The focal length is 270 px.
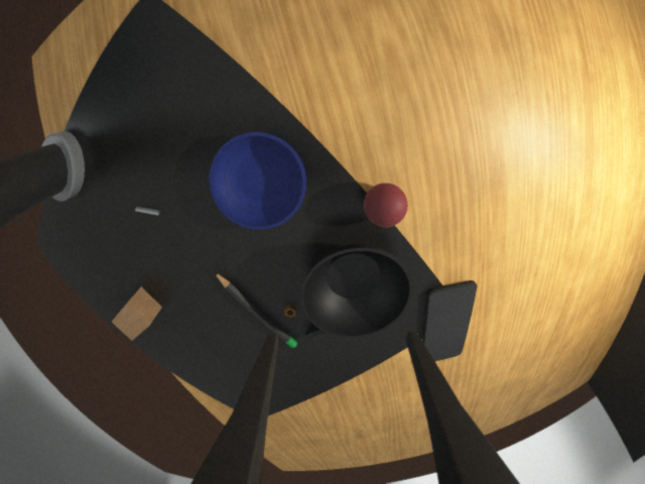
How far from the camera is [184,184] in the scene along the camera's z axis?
0.799 ft

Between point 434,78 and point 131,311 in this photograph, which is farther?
point 131,311

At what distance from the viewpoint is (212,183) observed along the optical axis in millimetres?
220

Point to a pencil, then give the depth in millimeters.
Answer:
[256, 312], 303 millimeters

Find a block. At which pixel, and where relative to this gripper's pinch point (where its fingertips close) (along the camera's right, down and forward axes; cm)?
(137, 314), offset (-24.4, 4.4, 14.9)

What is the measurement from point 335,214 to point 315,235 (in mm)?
29

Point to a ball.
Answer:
(385, 205)

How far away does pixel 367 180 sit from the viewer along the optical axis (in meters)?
0.246

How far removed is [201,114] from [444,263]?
0.302 metres

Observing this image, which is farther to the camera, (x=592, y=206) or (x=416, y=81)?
(x=592, y=206)

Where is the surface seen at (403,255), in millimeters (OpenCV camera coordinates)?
(87, 15, 279)

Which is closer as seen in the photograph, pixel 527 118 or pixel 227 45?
pixel 227 45

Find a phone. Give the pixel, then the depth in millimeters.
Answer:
[447,319], 311 millimeters

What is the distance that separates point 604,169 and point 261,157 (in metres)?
0.463

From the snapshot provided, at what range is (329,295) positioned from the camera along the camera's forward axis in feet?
0.956

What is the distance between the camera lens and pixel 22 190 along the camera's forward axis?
14.1cm

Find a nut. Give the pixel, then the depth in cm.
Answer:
(290, 313), 31.1 cm

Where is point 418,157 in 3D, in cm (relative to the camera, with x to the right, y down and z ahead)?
(9.1, -8.0, 23.5)

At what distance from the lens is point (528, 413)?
0.532 m

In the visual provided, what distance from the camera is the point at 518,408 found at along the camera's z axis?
0.498 m

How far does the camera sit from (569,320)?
0.347 metres

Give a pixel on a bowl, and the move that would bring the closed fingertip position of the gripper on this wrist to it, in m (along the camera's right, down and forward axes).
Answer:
(257, 180), offset (-0.071, -0.104, 0.115)

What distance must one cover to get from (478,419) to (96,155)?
90.0 cm
